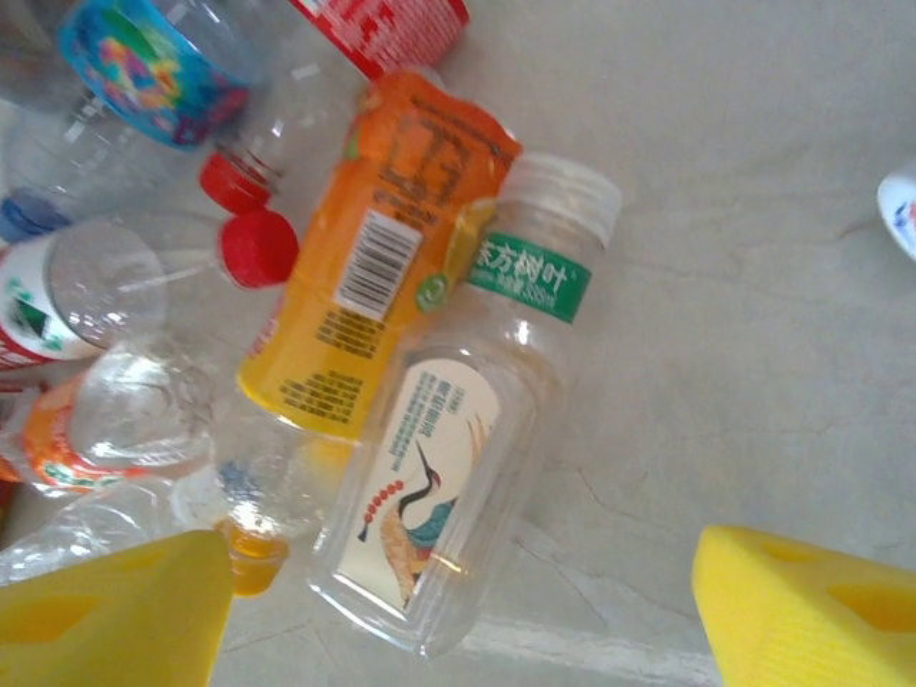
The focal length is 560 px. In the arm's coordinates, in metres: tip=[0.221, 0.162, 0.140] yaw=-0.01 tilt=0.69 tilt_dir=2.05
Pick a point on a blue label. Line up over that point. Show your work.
Blue label: at (135, 60)
Where the gripper would land: (584, 482)
Error right in the image: about -0.167 m
Error up in the image: about 0.174 m
Image right, in the arm's axes = (cos(yaw), sin(yaw)) = (cos(-0.01), sin(-0.01)) = (1.000, -0.010)
Image up, in the arm's axes = (-sin(yaw), cos(yaw)) = (0.010, 1.000)
Move = error right * image right + error up * image up = -0.167 * (1.000, -0.010) + 0.174 * (0.010, 1.000) = (-0.165, 0.176) m
New position = tip + move = (0.221, 0.162) + (-0.165, 0.176) = (0.056, 0.338) m
Length of the move = sqrt((-0.165)^2 + 0.176^2) = 0.241 m
Lined up before the move (within 0.02 m)? 0.241 >= 0.02, so no
